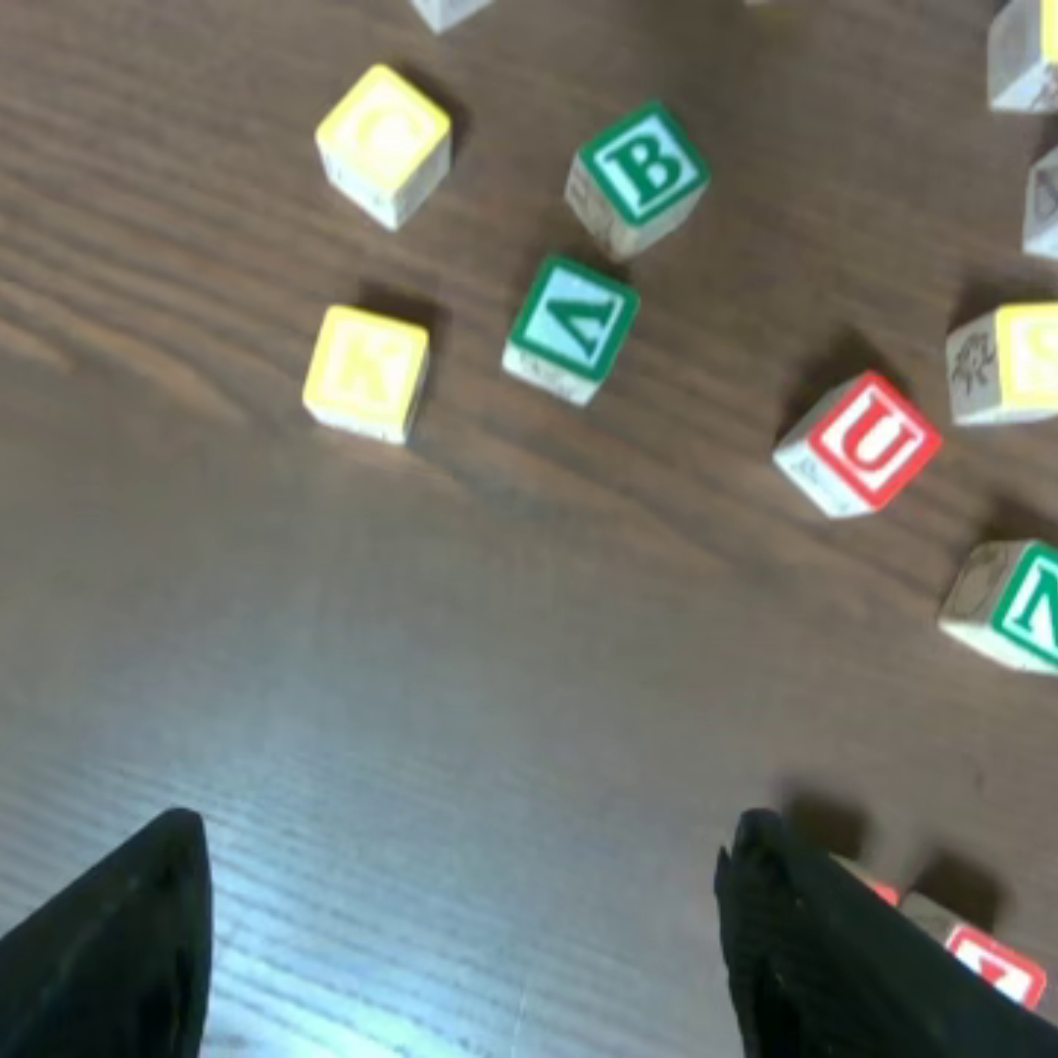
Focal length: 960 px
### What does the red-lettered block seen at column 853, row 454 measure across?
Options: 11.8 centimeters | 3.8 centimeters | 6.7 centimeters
3.8 centimeters

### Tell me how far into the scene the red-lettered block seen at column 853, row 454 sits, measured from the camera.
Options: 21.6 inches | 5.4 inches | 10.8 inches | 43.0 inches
10.8 inches

